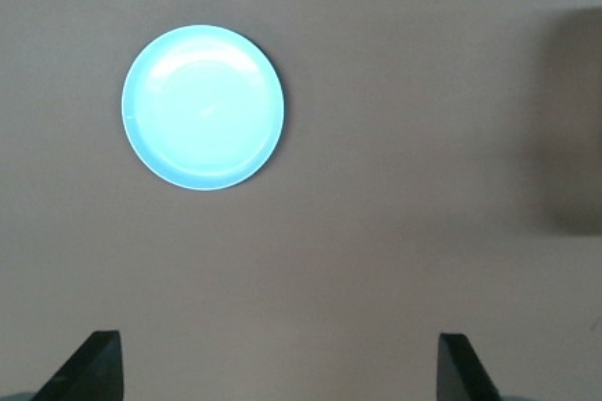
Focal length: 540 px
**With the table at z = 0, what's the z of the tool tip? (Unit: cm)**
46

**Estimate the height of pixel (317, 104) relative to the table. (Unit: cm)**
0

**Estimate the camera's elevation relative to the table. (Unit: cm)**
62

